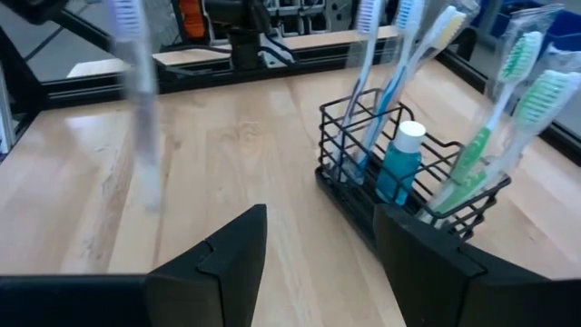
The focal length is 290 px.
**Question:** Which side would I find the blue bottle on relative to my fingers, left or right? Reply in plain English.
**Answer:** To grasp the blue bottle, the jaws have to slide right.

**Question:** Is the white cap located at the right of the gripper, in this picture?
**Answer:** Yep

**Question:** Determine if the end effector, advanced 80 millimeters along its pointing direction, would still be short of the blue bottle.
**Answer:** Yep

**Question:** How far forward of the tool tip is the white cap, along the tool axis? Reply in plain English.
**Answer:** The forward offset of the white cap from the gripper's fingertips along the gripper's axis is 143 millimeters.

